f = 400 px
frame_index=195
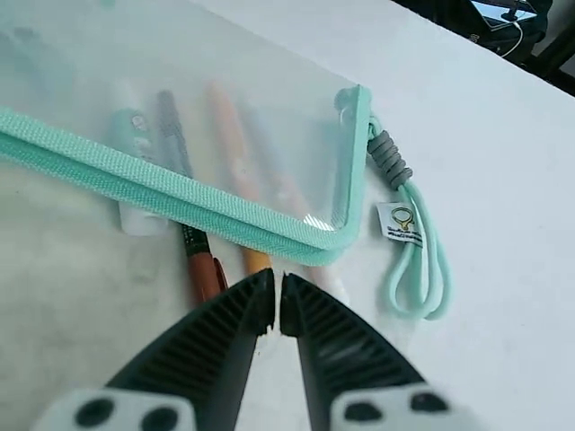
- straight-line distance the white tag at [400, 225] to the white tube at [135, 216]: 150 mm
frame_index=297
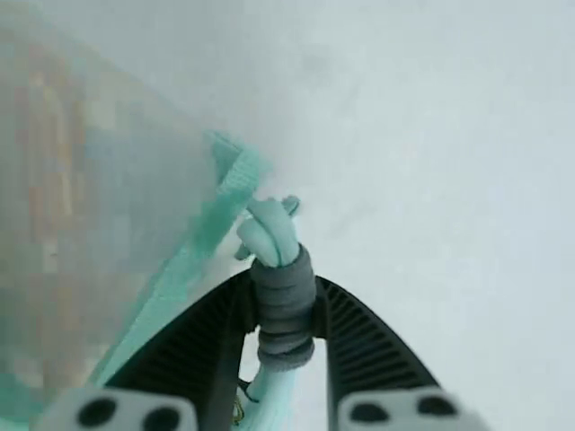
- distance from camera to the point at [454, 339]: 199 mm
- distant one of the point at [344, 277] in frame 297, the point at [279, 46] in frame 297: The point at [344, 277] in frame 297
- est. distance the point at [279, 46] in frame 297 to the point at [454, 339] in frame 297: 156 mm
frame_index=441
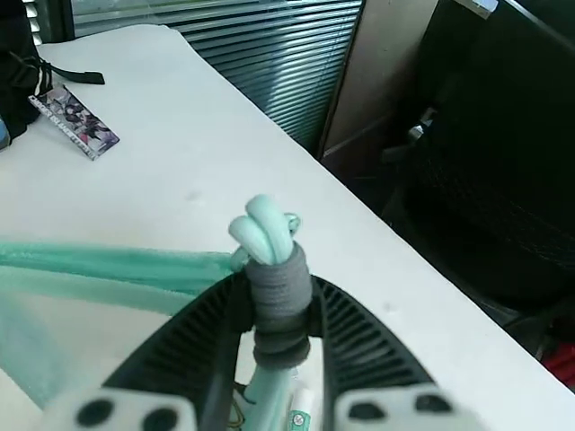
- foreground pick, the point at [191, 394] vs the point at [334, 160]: The point at [191, 394]
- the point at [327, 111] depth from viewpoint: 1250 mm
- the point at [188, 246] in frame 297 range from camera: 159 mm
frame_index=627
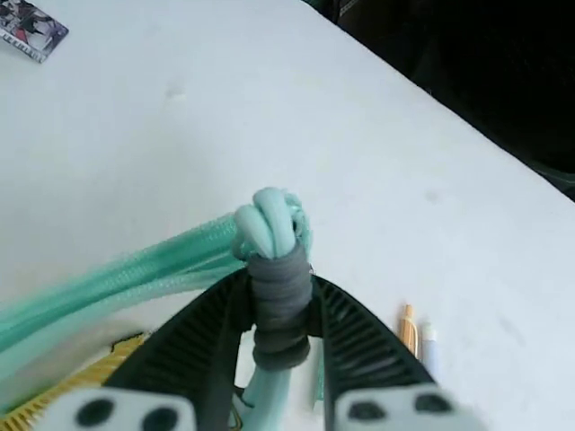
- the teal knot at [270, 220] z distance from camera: 116 mm
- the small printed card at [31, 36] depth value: 378 mm
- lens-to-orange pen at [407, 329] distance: 340 mm
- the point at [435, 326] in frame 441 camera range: 493 mm
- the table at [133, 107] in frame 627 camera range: 385 mm
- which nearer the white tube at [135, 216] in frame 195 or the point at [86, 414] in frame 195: The point at [86, 414] in frame 195
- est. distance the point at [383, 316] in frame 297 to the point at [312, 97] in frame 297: 103 mm
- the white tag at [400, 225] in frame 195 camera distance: 247 mm
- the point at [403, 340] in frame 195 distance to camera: 219 mm
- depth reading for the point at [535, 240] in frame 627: 398 mm
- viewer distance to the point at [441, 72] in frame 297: 162 mm
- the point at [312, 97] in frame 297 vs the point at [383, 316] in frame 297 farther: The point at [383, 316] in frame 297
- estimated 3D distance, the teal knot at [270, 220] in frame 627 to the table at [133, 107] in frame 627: 323 mm
